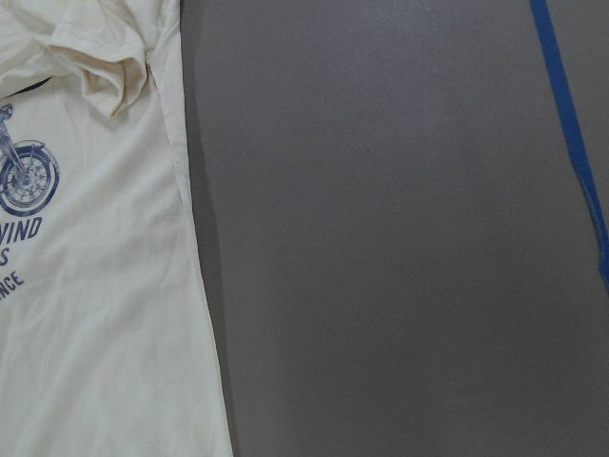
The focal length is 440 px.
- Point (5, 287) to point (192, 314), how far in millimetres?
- 190 mm.
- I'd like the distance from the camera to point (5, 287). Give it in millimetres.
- 413 mm.
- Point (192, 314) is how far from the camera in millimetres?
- 377 mm.
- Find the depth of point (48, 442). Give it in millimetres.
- 380 mm.
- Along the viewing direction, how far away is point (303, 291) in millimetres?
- 367 mm.
